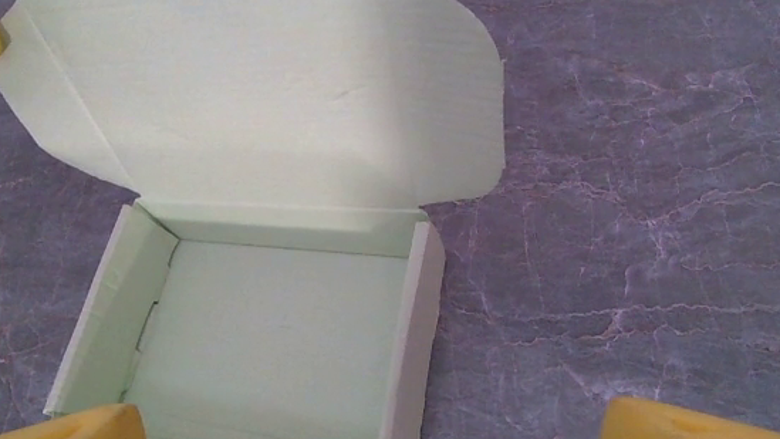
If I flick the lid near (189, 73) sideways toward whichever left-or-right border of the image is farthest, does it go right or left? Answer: right
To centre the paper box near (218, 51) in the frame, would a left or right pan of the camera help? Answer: left
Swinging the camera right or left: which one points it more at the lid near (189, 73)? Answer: left
